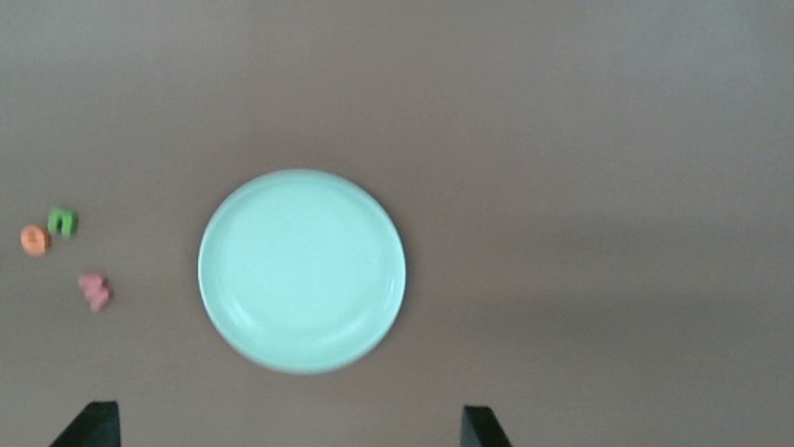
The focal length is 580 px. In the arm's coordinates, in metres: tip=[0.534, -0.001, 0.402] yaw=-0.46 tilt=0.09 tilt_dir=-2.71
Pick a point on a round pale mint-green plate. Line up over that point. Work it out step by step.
Round pale mint-green plate: pixel (302, 269)
Where the gripper would land: (341, 195)
Gap right in the image ~ -0.039 m
Gap up in the image ~ -0.075 m
Image right, in the arm's axes = (cos(yaw), sin(yaw)) = (cos(-0.46), sin(-0.46)) = (0.896, -0.444)
Image up, in the arm's axes = (-sin(yaw), cos(yaw)) = (0.444, 0.896)
Move = gap right * image right + gap up * image up = -0.039 * (0.896, -0.444) + (-0.075) * (0.444, 0.896) = (-0.068, -0.050) m
Target = tip + move = (0.534, -0.001) + (-0.068, -0.050) = (0.466, -0.051) m
Distance to move = sqrt((-0.068)**2 + (-0.050)**2) = 0.084 m
Lined up to begin with (within 0.02 m)? 0.084 >= 0.02, so no
